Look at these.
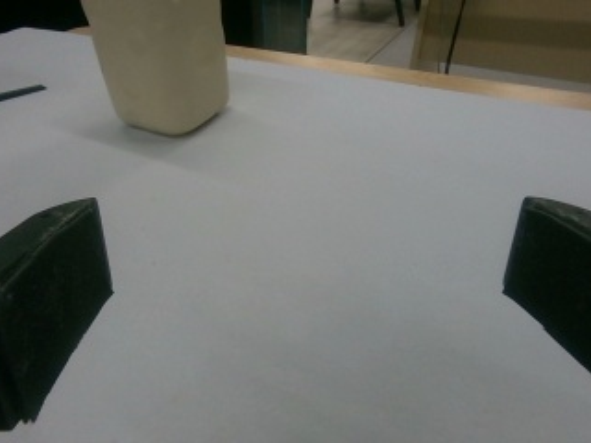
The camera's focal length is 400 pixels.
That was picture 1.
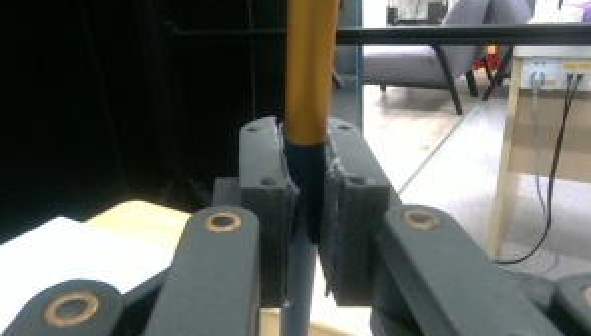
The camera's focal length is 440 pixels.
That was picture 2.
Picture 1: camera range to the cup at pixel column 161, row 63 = 28 cm
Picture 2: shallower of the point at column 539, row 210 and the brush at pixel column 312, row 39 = The brush at pixel column 312, row 39
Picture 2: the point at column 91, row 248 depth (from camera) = 45 cm
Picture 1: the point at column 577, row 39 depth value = 128 cm
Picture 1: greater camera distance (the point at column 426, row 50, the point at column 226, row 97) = The point at column 426, row 50
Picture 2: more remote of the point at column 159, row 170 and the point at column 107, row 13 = The point at column 159, row 170
